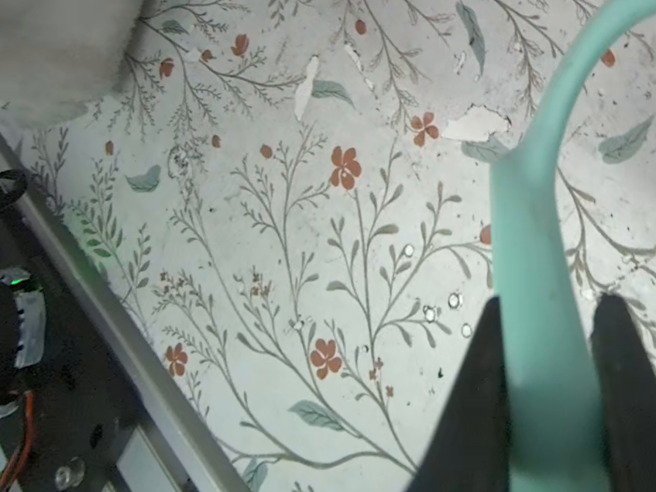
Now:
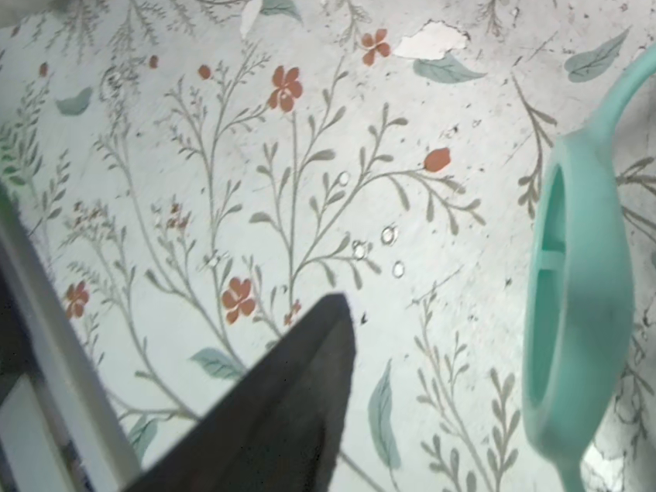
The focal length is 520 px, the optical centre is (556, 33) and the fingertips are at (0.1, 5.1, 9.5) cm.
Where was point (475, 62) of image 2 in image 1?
[518, 144]
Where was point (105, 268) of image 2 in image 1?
[199, 332]
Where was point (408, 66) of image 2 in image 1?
[456, 147]
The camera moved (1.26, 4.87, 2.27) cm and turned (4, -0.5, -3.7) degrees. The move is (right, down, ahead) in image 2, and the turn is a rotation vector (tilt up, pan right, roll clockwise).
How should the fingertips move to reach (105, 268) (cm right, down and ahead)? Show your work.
Match in image 1: (199, 332)
Lens distortion: small, but non-square pixels can throw off triangulation
Estimated depth: about 22.9 cm
Right of the camera: about -19.9 cm
Down from the camera: about 9.7 cm
Offset = (right, down, depth) - fingertips = (-19.9, 9.7, 22.9) - (0.1, 5.1, 9.5) = (-20.0, 4.6, 13.4) cm
Is that point where the fingertips would close? no
